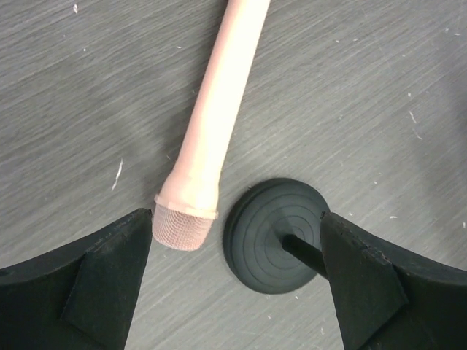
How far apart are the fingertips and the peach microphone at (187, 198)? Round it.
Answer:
0.08 metres
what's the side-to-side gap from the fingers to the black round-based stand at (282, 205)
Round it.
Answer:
0.04 metres to the right
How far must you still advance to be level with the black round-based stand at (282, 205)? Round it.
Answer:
0.08 metres
